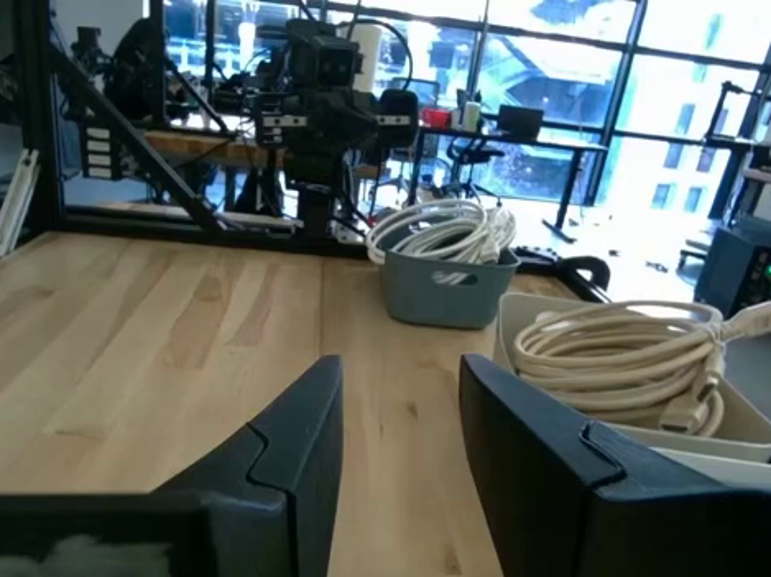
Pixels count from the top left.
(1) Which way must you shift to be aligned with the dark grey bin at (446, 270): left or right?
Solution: Right.
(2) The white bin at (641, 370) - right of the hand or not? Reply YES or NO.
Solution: YES
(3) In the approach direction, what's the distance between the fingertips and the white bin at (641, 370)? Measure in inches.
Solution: Looks like 7.5 inches.
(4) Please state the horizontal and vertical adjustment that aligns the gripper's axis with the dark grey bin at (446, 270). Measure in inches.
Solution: It's 2.9 inches right and 4.4 inches down in the gripper's frame.
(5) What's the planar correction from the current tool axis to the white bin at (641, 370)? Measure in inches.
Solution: To center the white bin at (641, 370) on the tool axis, the gripper moves 6.2 inches right and 3.9 inches down.
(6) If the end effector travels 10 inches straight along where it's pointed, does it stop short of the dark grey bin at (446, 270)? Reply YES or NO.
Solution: YES
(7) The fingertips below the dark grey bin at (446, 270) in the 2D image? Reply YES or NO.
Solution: YES.
